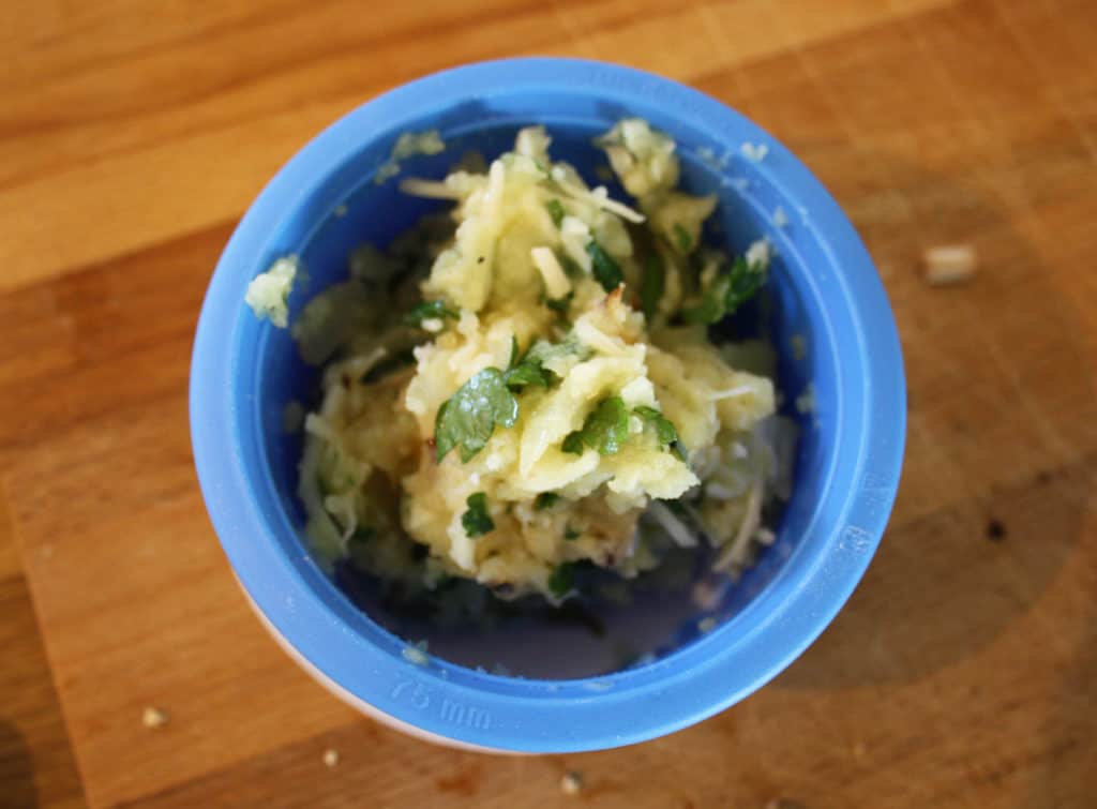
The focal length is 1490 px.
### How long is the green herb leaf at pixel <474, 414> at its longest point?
About 0.5 inches.

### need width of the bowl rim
About 3.4 inches.

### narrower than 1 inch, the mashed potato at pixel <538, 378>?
No.

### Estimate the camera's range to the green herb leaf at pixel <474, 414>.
About 7.2 inches.

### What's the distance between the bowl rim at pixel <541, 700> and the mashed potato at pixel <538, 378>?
About 1.5 inches.

